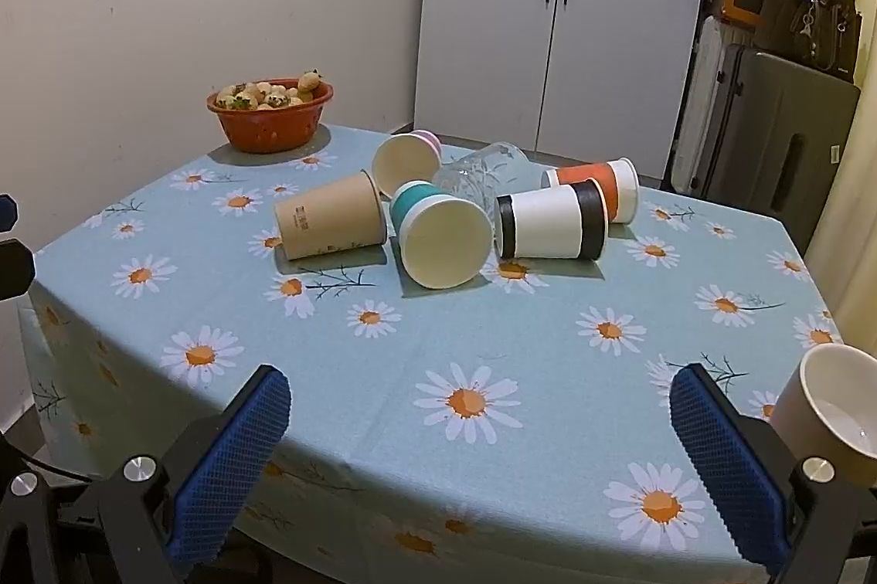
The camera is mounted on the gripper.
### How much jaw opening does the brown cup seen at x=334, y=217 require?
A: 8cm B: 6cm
B: 6cm

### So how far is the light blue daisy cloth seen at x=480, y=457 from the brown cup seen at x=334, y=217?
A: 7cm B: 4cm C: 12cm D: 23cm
D: 23cm

